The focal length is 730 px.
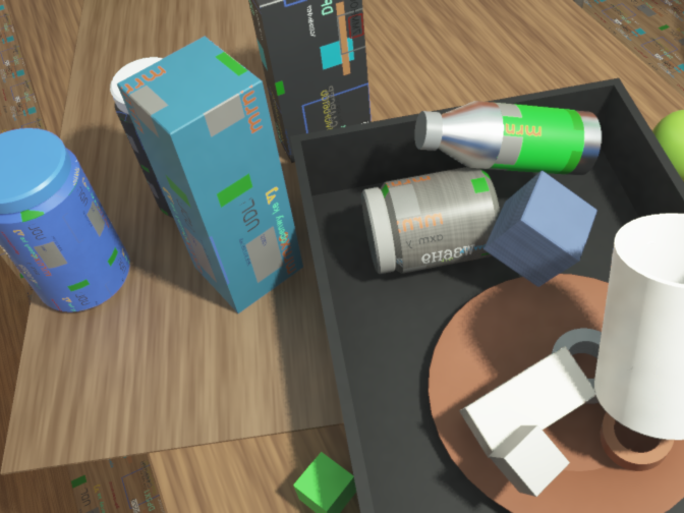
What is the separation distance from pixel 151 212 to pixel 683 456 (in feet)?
1.634

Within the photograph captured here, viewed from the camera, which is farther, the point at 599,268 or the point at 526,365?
the point at 599,268

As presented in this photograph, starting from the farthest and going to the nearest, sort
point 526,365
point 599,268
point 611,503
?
1. point 599,268
2. point 526,365
3. point 611,503

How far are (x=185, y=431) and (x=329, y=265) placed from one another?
0.183 metres

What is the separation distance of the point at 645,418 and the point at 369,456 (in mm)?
196

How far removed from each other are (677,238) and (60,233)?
437 mm

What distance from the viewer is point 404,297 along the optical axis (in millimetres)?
612

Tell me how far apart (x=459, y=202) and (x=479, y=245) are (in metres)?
0.040

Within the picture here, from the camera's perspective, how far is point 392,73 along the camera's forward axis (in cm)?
79.2

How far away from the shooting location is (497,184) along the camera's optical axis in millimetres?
678

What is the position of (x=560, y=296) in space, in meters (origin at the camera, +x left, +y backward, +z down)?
(-0.178, -0.586, 0.033)

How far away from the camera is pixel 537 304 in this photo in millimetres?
584

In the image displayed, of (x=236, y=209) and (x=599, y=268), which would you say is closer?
(x=236, y=209)

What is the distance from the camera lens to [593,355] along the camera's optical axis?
0.559 meters

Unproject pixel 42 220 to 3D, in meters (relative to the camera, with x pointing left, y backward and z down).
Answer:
(0.218, -0.540, -0.026)

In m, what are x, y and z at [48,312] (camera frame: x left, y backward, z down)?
(0.252, -0.639, 0.049)

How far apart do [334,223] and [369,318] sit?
0.353 ft

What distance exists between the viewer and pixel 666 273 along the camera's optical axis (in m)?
0.471

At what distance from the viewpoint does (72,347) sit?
0.616m

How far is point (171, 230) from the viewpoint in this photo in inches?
26.86

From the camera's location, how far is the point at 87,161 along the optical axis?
0.746m

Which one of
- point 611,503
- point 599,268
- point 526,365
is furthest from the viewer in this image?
point 599,268
